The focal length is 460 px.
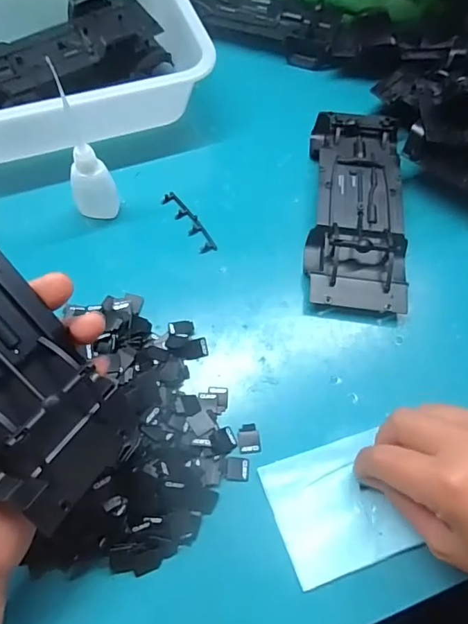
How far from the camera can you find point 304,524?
0.909 feet

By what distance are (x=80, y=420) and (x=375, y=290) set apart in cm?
23.1

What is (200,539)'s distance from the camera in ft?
0.895

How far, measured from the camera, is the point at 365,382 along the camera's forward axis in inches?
12.82

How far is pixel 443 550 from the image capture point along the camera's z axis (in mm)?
233

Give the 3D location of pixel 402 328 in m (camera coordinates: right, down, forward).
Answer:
(0.125, 0.013, 0.347)

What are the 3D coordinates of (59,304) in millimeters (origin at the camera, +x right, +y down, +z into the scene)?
(-86, -4, 222)

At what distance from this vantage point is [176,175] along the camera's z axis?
406 mm

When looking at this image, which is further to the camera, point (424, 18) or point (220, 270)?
point (424, 18)

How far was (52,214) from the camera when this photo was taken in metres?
0.381

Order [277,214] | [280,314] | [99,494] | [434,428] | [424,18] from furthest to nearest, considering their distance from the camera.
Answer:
[424,18]
[277,214]
[280,314]
[99,494]
[434,428]

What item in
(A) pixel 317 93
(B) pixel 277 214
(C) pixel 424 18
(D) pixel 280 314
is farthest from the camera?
(C) pixel 424 18

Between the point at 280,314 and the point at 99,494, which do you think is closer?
the point at 99,494

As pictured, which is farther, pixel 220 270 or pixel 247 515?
pixel 220 270

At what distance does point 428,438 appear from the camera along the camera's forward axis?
23.8 centimetres

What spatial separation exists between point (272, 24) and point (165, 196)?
22.9cm

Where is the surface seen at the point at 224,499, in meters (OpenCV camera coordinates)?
(-0.006, 0.117, 0.282)

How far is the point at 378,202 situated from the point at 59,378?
0.281 metres

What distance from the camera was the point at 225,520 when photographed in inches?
10.98

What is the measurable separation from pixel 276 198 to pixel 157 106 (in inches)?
5.78

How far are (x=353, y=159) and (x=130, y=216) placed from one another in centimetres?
19.6

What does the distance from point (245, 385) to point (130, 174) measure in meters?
0.216

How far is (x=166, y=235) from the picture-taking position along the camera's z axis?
0.376 m
